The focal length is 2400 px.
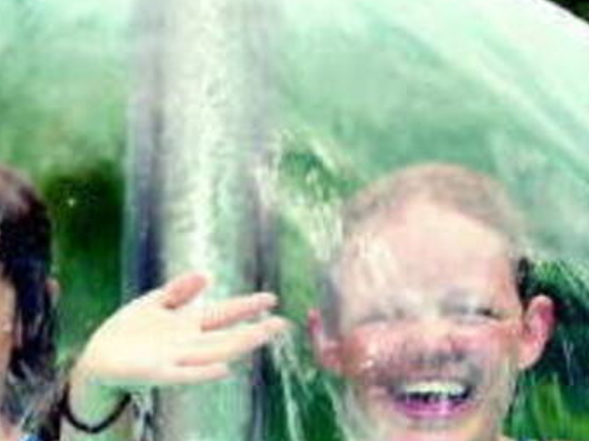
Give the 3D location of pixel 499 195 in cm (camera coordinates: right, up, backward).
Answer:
(26, 3, -308)

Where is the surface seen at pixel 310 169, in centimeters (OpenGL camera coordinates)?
(2, 7, -311)

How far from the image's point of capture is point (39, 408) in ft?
10.7

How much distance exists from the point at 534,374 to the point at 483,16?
497mm

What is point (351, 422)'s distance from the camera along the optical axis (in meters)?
3.11

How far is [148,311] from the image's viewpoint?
9.14 feet

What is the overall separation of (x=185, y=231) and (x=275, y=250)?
178mm

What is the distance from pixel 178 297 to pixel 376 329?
32cm

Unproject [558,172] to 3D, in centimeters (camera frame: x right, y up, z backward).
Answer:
(34, 6, -310)

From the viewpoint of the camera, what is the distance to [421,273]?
118 inches

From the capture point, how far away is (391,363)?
297cm

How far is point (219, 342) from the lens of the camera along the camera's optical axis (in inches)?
109

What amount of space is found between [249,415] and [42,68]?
2.01 feet

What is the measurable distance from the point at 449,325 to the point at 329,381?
0.70ft

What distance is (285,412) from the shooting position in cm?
322

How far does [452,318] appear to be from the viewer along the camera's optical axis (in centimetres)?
298

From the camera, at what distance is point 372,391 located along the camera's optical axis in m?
2.99

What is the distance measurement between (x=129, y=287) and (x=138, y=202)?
113mm
